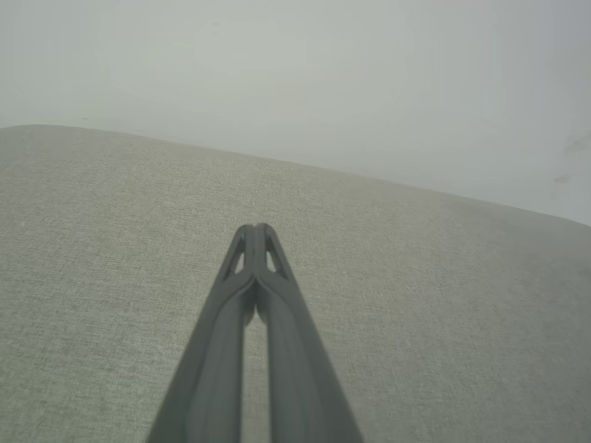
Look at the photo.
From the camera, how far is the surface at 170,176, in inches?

13.9

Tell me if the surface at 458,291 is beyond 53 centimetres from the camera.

no

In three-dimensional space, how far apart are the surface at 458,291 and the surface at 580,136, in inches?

26.7

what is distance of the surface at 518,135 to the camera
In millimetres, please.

691

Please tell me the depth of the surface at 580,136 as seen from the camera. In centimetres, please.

70.0

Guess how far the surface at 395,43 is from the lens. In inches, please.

22.5

